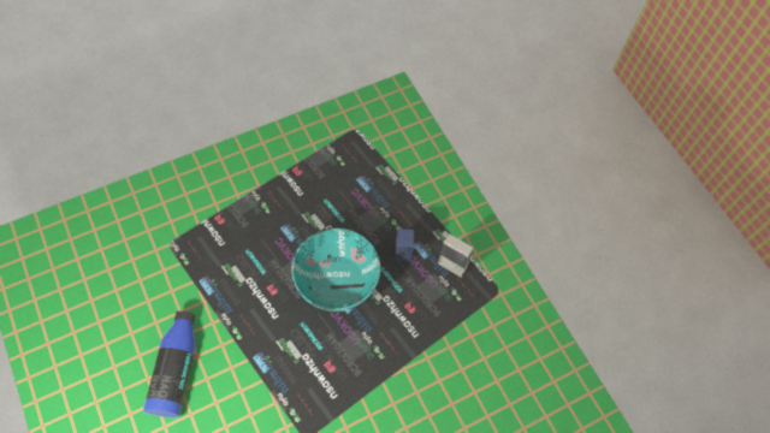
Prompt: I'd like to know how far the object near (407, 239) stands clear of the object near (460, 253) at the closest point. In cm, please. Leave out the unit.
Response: 4.5

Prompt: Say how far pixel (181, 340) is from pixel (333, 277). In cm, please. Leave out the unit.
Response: 25.6

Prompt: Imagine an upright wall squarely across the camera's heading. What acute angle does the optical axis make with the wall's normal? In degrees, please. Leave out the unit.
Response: 63

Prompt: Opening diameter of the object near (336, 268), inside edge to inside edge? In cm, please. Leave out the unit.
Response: 13.2

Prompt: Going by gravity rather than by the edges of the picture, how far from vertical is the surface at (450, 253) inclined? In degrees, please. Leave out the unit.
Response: 1

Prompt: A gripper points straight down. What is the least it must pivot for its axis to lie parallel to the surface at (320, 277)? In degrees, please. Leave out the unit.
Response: 90

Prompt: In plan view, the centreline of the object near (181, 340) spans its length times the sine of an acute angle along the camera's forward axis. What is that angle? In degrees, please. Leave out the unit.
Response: 84

